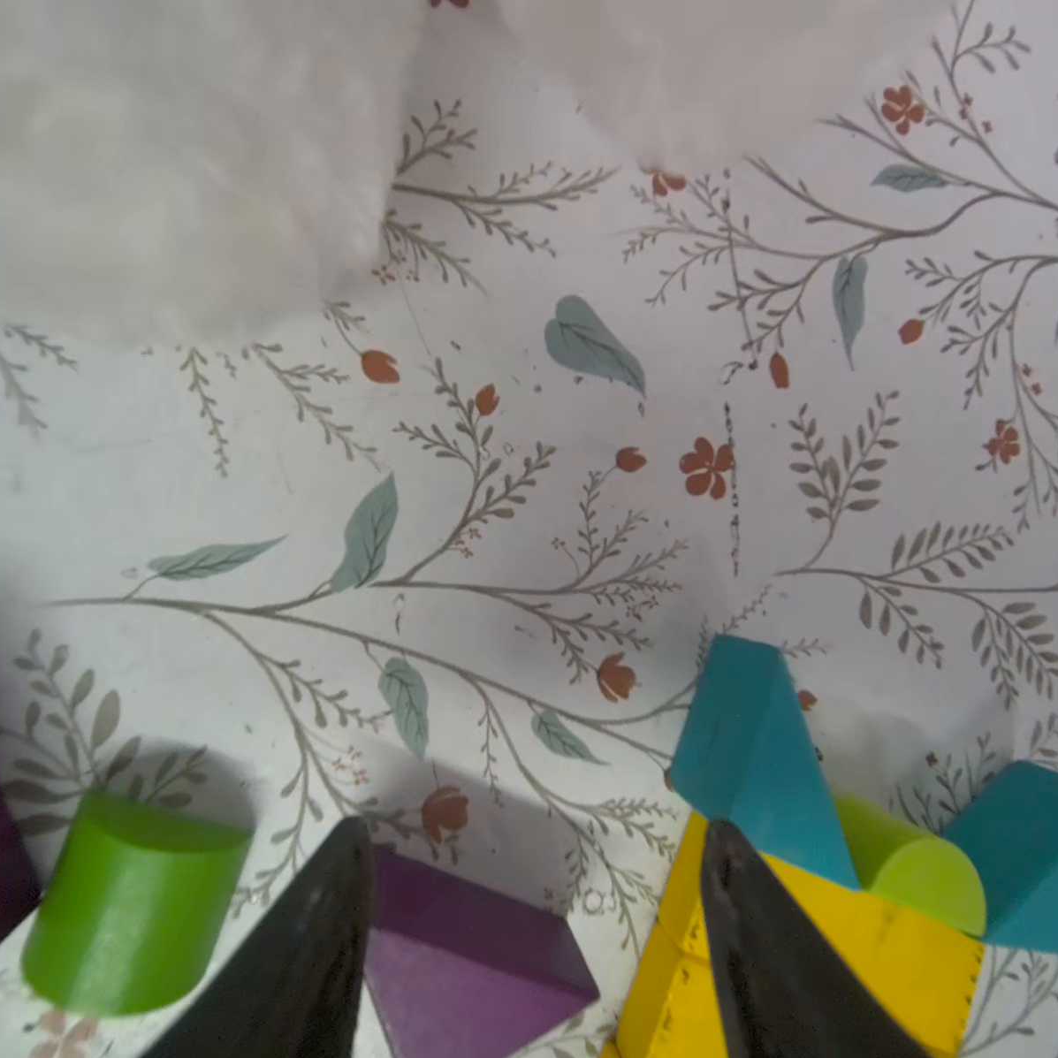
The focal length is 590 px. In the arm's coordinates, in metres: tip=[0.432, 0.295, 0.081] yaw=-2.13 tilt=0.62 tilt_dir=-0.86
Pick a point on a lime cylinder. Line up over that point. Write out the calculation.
Lime cylinder: at (917, 863)
Going straight down, the gripper lands at: (493, 763)
Gap right in the picture ~ 0.100 m
Gap up in the picture ~ -0.020 m
Picture right, in the arm's axes = (cos(yaw), sin(yaw)) = (cos(-2.13), sin(-2.13)) = (-0.531, -0.848)
Picture up, in the arm's axes = (-sin(yaw), cos(yaw)) = (0.848, -0.531)
Move = gap right * picture right + gap up * picture up = 0.100 * (-0.531, -0.848) + (-0.020) * (0.848, -0.531) = (-0.070, -0.074) m
Goal = tip + move = (0.432, 0.295) + (-0.070, -0.074) = (0.362, 0.221) m
Length of the move = sqrt((-0.070)**2 + (-0.074)**2) = 0.102 m
Lined up to begin with (within 0.02 m)? 0.102 >= 0.02, so no
